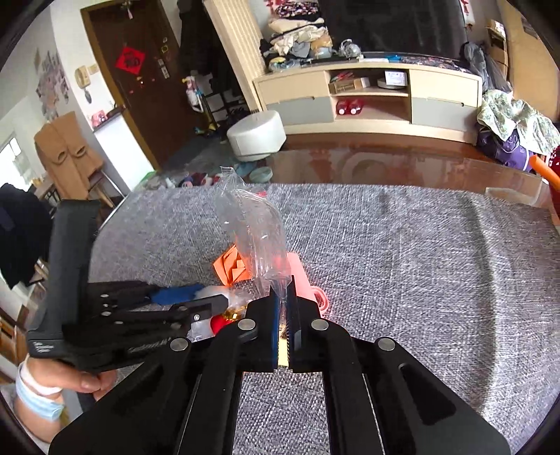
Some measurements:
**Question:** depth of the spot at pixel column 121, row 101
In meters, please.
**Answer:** 1.124 meters

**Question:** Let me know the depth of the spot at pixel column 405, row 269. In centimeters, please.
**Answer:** 18.6 centimeters

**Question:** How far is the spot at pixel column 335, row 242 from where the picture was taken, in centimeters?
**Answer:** 23.6 centimeters

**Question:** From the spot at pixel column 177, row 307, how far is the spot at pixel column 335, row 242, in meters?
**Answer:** 0.174 meters

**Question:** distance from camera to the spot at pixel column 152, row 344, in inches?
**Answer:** 3.8 inches

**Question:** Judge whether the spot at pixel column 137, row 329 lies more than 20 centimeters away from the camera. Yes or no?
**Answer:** no

